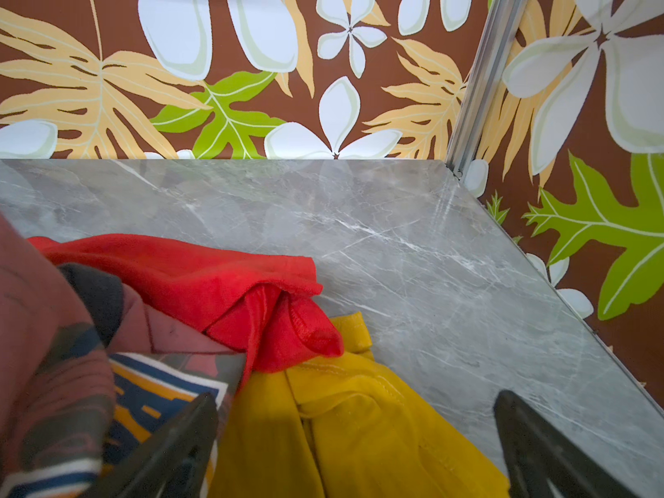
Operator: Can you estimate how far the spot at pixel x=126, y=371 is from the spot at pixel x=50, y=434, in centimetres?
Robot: about 3.9 cm
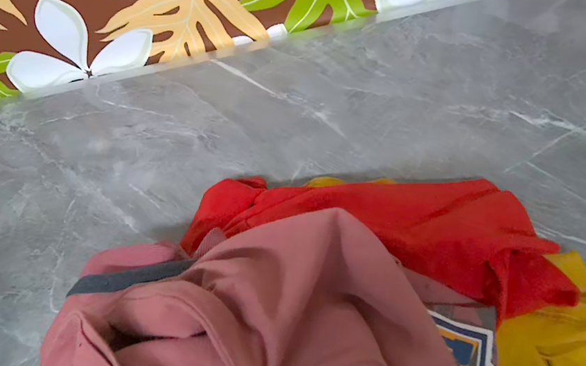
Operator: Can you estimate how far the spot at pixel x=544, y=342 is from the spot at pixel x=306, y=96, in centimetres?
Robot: about 30.1 cm
